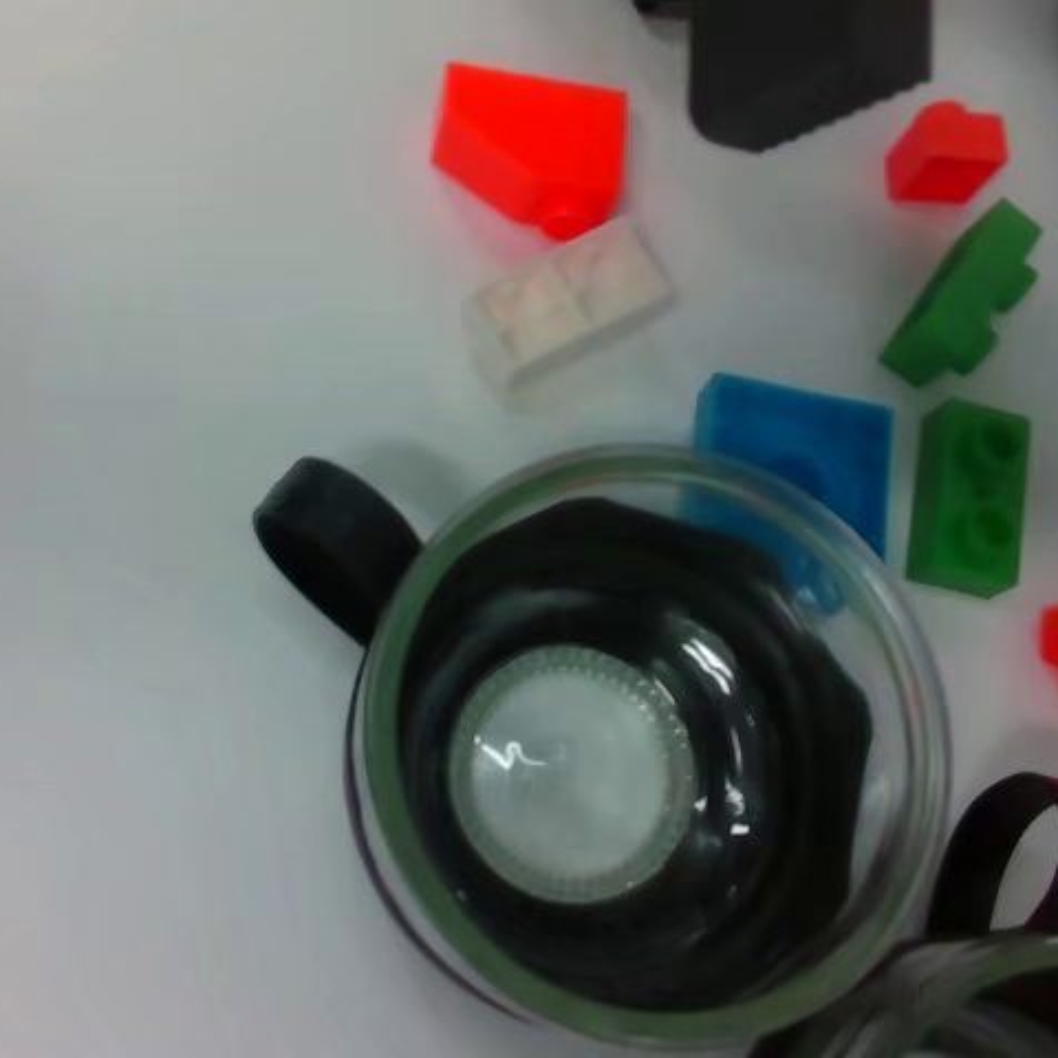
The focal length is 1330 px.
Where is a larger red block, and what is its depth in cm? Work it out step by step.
Position in the image: (536, 144)
Endpoints: (437, 139), (622, 170)
Apparent size = √((622 - 437)² + (170 - 139)²) = 188 px
Real size ≈ 3.2 cm
Depth = focal length · real size / apparent size = 1330 · 3.2 / 188 = 22.6 cm
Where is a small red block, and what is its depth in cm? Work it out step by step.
Position in the image: (953, 148)
Endpoints: (945, 201), (950, 102)
Apparent size = √((950 - 945)² + (201 - 102)²) = 99 px
Real size ≈ 1.7 cm
Depth = focal length · real size / apparent size = 1330 · 1.7 / 99 = 22.8 cm
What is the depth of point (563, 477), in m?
0.182
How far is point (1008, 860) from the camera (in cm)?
21.8
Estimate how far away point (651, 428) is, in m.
0.230
